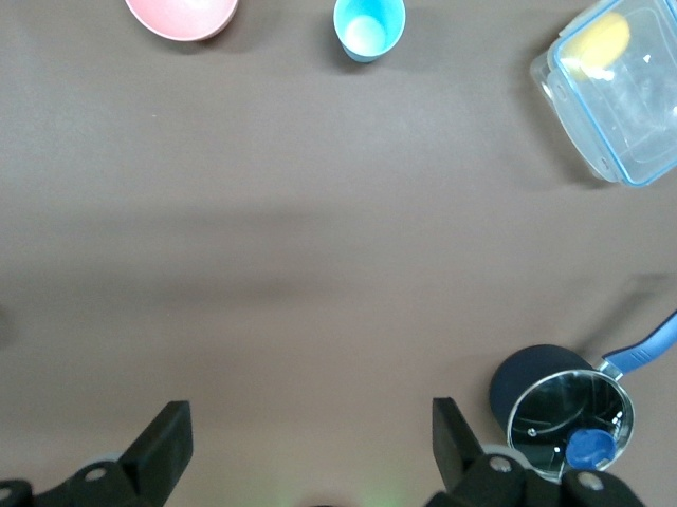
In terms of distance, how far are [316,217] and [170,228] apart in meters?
0.20

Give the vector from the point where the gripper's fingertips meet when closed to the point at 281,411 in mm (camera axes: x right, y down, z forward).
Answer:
(-81, 183, 468)

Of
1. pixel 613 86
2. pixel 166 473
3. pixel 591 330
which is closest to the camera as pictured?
pixel 166 473

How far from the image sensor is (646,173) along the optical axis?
1.633 feet

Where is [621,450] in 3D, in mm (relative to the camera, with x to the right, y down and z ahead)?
(380, 265, 550)

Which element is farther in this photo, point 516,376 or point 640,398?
point 640,398

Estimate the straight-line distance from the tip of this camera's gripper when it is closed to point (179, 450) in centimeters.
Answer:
5.2

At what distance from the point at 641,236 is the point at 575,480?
60.6 cm

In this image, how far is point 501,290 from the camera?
0.59m

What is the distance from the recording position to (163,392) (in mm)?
625

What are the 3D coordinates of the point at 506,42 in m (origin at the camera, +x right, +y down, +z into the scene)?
(0.209, -0.270, 0.515)

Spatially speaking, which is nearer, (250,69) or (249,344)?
(250,69)

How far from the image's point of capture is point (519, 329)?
603 mm

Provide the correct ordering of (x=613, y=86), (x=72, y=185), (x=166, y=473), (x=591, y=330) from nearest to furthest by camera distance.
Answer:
1. (x=166, y=473)
2. (x=613, y=86)
3. (x=72, y=185)
4. (x=591, y=330)

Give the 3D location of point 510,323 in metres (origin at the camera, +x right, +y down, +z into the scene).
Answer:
(0.249, 0.101, 0.601)

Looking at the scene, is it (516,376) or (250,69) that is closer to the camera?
(250,69)

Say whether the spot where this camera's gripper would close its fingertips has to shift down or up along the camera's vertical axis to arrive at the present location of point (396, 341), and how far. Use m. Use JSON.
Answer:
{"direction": "down", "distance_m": 0.069}

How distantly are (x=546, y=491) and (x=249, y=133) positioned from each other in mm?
520

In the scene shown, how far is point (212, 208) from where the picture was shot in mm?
561

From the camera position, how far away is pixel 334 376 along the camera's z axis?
2.032 feet

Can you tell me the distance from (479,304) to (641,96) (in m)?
0.32

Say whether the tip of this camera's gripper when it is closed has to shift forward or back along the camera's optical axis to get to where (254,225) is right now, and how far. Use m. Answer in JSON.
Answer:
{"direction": "forward", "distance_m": 0.403}

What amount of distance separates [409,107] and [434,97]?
34 mm

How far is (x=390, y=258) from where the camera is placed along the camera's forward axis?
1.896 ft

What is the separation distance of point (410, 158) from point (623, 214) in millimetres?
308

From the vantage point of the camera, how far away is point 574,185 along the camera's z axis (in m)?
0.56

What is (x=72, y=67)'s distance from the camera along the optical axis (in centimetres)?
52.0
